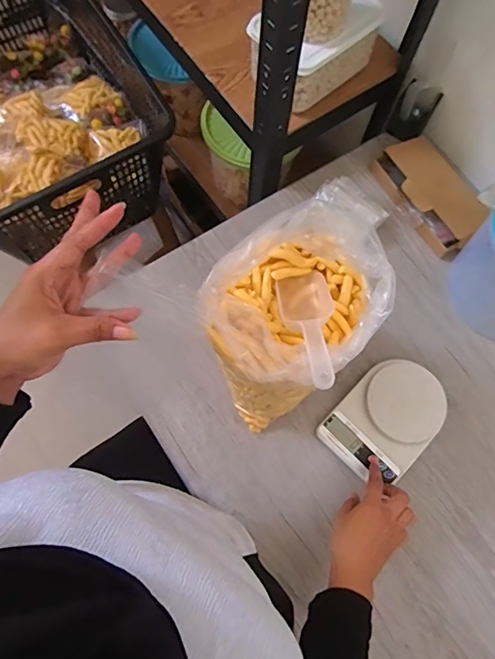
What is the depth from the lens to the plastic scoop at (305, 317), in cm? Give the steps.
Edge pixels: (293, 277), (330, 388)
Actual span across the view ≈ 11.9 cm
Apparent span = √((330 − 293)² + (388 − 277)²) = 117 px
Focal length ≈ 470 px
Depth = focal length × actual span ÷ apparent span = 470 × 11.9 ÷ 117 = 47.8 cm
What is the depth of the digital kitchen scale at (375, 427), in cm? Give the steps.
Edge pixels: (432, 373), (347, 466)
Actual span across the view ≈ 18.2 cm
Apparent span = √((432 − 347)² + (466 − 373)²) = 126 px
Depth = focal length × actual span ÷ apparent span = 470 × 18.2 ÷ 126 = 67.9 cm
